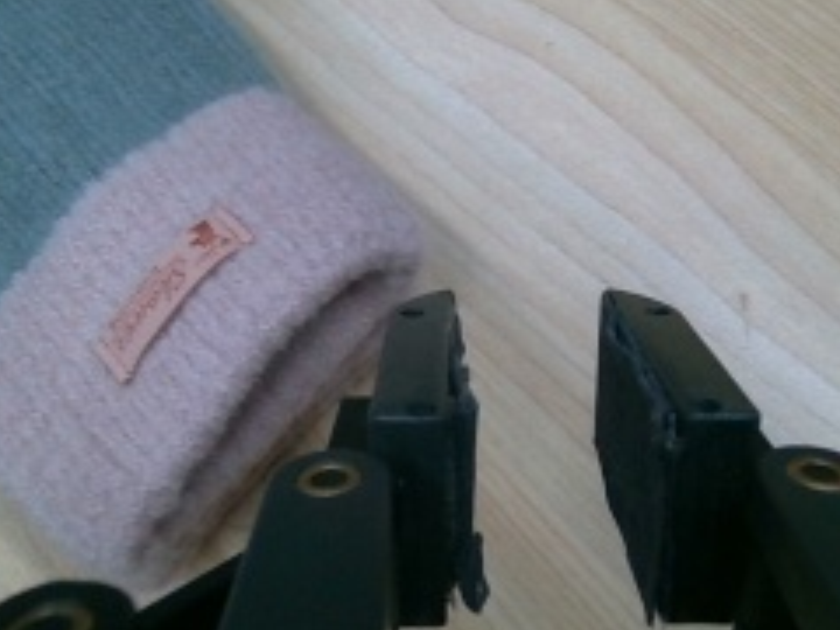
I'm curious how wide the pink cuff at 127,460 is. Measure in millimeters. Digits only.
54

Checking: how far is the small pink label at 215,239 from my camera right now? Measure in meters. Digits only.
0.125

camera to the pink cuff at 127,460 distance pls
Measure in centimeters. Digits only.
11.7

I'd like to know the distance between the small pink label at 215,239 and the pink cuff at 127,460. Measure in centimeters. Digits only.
3.7

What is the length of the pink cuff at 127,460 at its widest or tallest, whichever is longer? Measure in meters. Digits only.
0.081

